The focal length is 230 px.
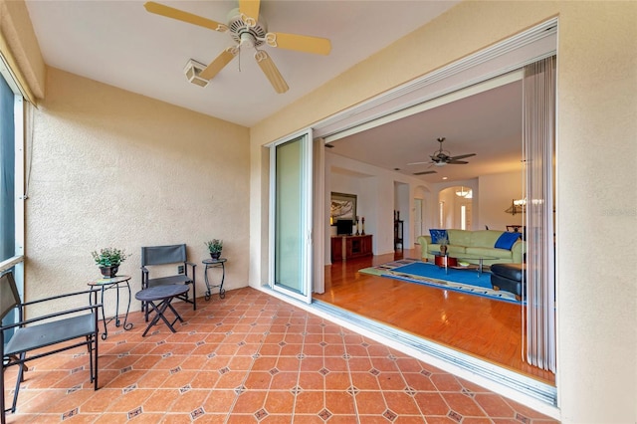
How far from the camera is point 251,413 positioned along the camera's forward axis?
4.73 feet

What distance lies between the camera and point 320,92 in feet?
9.14

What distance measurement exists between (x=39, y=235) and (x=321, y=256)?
3.18 m

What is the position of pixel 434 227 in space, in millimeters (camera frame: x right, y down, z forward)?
(5131, 683, 10156)

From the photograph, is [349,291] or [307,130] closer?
[307,130]

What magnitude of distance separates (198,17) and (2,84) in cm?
206

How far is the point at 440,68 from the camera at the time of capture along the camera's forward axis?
1.78m

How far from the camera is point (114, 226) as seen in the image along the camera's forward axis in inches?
111

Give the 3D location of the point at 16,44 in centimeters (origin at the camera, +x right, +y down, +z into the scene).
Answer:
(-226, -125, 172)

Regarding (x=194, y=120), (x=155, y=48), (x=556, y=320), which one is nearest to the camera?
(x=556, y=320)

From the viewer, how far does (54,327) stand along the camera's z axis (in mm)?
1666

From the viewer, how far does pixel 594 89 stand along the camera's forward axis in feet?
3.95

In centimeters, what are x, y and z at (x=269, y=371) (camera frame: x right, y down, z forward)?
(-39, 127, 183)

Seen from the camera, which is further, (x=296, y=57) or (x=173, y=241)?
(x=173, y=241)

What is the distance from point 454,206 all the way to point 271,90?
466 inches

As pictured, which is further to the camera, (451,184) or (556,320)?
(451,184)

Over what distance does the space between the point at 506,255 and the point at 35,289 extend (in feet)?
24.1

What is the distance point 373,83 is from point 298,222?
198 cm

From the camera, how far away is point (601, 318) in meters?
1.18

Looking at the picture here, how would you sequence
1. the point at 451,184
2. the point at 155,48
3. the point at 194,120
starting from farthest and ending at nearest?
the point at 451,184
the point at 194,120
the point at 155,48

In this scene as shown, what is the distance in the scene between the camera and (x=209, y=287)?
3.51 metres

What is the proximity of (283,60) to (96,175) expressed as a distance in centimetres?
254

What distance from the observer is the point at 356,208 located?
7.45 meters
